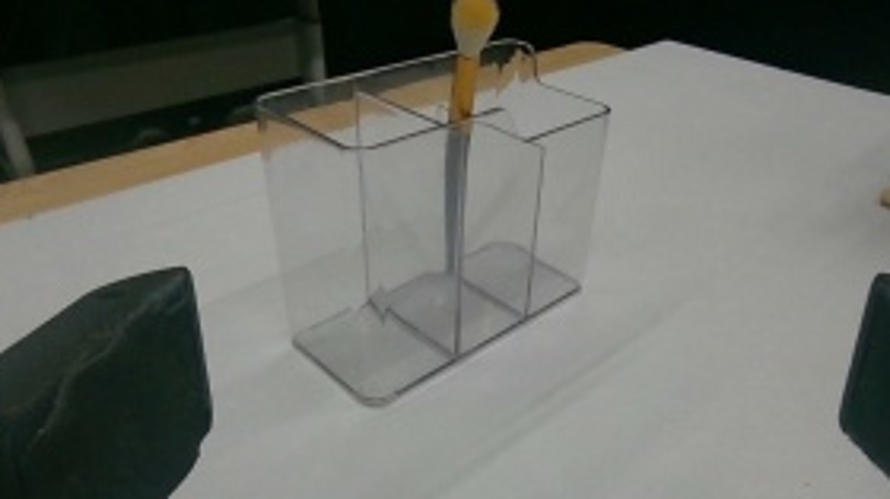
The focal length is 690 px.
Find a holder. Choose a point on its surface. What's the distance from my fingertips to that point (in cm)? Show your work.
Where the fingertips would meet: pixel (538, 339), depth ≈ 11.2 cm
Holder: pixel (433, 211), depth ≈ 22.9 cm
Ahead = object depth − fingertip depth = 22.9 − 11.2 = 11.7 cm
Right of the fingertips ≈ -2.4 cm
Down from the fingertips ≈ -4.0 cm
Straight-line distance = √(ahead² + right² + down²) = √(11.7² + (-2.4)² + (-4.0)²) = 12.6 cm
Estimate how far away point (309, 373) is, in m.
0.27
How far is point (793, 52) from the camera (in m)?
1.07
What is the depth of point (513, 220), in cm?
26.3
